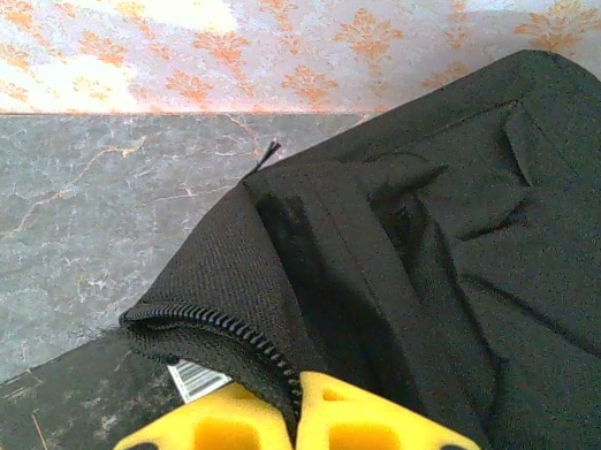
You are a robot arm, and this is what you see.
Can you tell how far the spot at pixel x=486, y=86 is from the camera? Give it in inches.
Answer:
about 12.0 in
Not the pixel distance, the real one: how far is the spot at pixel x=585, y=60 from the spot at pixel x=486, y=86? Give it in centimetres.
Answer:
about 11.6 cm
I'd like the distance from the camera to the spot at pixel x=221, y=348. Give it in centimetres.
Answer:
about 8.1 cm
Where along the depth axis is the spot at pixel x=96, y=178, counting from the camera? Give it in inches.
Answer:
about 21.4 in
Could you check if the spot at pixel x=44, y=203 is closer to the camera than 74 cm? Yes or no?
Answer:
yes
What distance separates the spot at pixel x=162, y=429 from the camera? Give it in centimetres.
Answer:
about 6.8 cm
